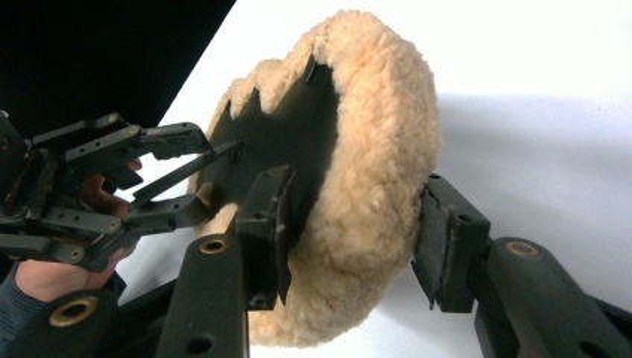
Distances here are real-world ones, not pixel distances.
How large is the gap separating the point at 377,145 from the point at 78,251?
0.580 feet

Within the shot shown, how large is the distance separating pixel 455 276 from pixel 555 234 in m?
0.10

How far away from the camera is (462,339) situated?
0.481 ft

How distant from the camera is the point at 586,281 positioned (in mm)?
130

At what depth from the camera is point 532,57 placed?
0.19 m

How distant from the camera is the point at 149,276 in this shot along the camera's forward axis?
332 mm

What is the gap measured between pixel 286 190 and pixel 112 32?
24.37 inches

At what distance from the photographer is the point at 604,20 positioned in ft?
0.56

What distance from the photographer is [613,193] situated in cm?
13.7

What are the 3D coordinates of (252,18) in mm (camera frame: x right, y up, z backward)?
(-94, 239, -481)

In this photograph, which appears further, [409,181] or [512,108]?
[512,108]

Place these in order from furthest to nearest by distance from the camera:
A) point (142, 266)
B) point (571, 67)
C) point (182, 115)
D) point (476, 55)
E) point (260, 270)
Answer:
point (182, 115)
point (142, 266)
point (476, 55)
point (571, 67)
point (260, 270)

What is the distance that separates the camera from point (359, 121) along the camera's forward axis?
0.10 meters

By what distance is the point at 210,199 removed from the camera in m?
0.21

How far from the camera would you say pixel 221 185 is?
0.673 feet

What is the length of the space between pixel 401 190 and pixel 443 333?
0.328 feet

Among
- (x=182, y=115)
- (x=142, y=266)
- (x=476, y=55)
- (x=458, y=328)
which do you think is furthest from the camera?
(x=182, y=115)

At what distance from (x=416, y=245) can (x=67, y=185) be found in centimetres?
22.3

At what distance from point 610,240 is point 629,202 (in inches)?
0.73

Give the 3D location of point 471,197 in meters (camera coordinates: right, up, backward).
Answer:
(0.083, -0.010, -0.172)

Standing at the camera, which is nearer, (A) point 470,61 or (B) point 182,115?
(A) point 470,61

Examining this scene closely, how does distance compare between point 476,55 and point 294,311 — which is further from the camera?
point 476,55

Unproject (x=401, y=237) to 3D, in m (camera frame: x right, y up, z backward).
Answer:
(0.024, -0.017, -0.091)
